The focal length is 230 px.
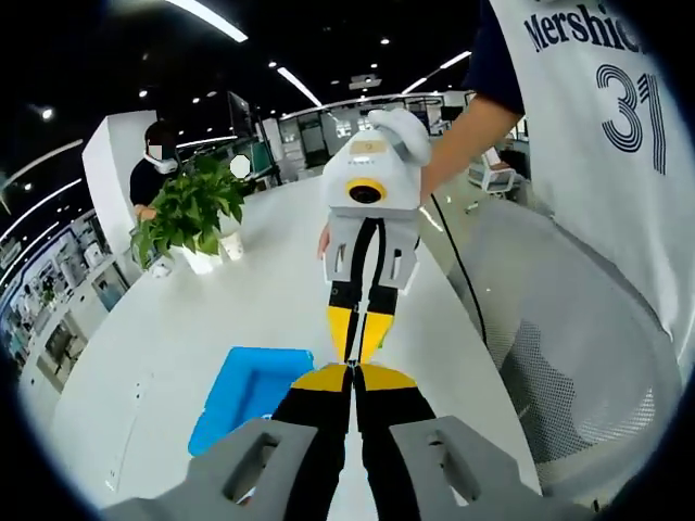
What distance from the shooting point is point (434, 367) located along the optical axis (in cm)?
24.8

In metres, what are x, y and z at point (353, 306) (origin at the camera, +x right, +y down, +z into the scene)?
(0.002, 0.036, 0.185)

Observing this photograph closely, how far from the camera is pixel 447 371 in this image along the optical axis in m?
0.237

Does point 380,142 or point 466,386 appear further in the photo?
point 466,386

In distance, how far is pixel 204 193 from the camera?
19.08 inches

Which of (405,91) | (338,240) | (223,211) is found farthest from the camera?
(405,91)

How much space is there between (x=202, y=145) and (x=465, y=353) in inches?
245.15

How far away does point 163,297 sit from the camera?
52.7 cm

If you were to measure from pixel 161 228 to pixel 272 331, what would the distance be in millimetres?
439

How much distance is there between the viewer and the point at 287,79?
3.347m

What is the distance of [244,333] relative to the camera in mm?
358

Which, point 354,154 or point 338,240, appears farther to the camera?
point 338,240

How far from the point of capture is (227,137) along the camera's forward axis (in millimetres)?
4521

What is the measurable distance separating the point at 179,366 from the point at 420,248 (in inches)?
21.71

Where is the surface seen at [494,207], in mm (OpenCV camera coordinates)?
(220, -84, 297)

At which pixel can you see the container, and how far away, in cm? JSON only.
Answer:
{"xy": [243, 403], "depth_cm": 23.7}

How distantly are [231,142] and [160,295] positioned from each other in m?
5.827

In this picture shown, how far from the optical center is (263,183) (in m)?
2.901
